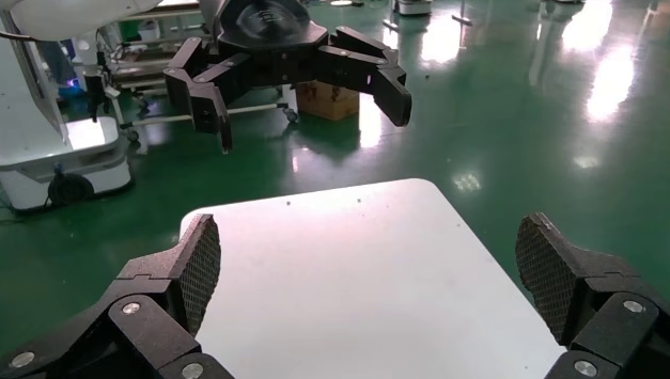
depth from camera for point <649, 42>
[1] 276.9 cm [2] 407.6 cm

[2]

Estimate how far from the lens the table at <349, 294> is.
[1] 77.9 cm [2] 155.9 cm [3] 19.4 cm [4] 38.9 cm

[1]

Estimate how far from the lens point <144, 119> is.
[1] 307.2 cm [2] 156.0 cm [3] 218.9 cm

[1]

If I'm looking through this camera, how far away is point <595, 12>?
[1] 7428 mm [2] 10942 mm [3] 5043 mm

[3]

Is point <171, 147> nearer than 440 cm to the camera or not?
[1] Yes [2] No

[1]

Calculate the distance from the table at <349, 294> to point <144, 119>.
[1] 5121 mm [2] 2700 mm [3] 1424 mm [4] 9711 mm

[2]

